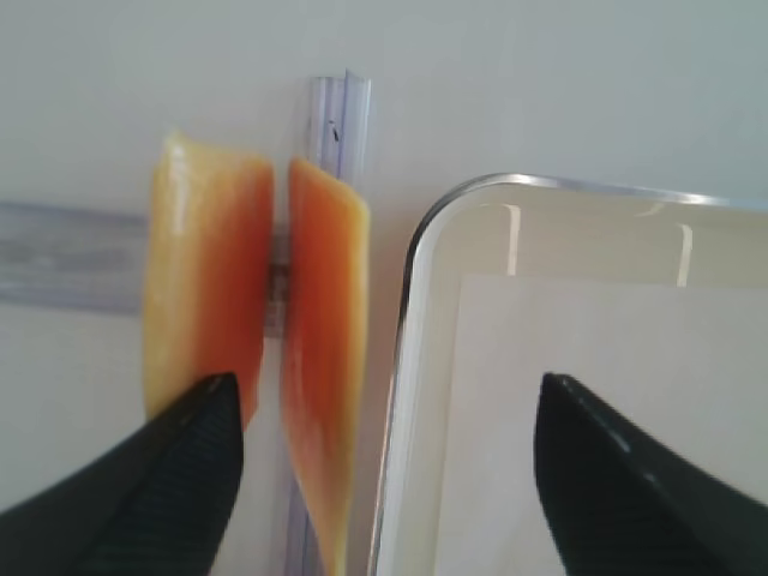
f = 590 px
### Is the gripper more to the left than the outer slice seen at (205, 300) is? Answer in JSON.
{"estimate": false}

